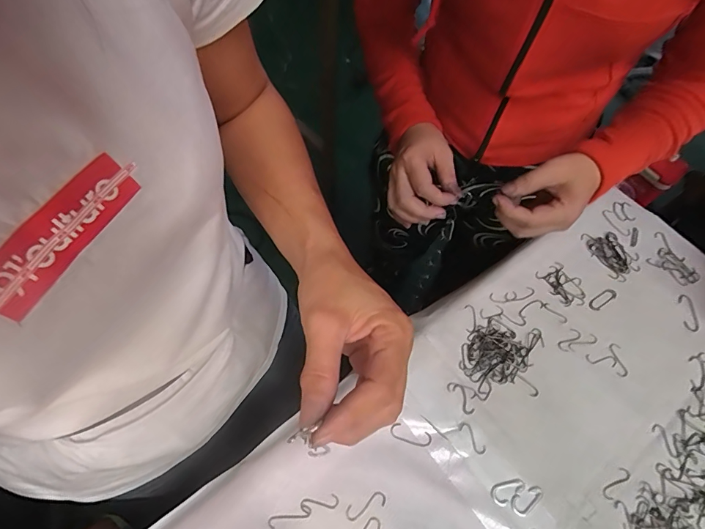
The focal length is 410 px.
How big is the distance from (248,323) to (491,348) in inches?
11.04

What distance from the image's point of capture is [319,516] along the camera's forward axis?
39.7 cm

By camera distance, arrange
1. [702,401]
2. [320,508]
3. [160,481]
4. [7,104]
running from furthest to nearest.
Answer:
1. [160,481]
2. [702,401]
3. [320,508]
4. [7,104]

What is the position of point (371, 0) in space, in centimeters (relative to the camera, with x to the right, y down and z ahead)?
(2.2, -31.1, 48.2)

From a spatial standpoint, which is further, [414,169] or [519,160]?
[519,160]

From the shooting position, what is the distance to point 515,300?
1.684ft

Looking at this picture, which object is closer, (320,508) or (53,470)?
(53,470)

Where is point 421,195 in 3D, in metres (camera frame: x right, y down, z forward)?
(0.074, -0.074, 0.438)

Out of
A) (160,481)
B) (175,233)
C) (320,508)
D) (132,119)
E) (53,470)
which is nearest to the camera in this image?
(132,119)

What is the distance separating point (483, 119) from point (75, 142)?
0.427 meters

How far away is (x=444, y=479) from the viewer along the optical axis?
1.373 ft

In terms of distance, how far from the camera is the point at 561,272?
53.6 cm

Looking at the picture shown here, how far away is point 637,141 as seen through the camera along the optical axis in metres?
0.419

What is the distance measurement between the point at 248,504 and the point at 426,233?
0.497m

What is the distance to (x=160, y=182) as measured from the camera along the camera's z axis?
210 mm

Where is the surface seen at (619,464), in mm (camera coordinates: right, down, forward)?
(280, 210, 429)

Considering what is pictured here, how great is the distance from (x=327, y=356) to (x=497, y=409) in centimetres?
30.9

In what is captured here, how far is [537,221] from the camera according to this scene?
1.273ft

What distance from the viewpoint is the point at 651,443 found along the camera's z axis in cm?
44.3

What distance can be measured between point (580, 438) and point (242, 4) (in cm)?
50.2

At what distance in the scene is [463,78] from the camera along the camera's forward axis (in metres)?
0.473

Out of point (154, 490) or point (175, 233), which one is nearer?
point (175, 233)

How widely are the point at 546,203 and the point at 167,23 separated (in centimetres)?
34.4
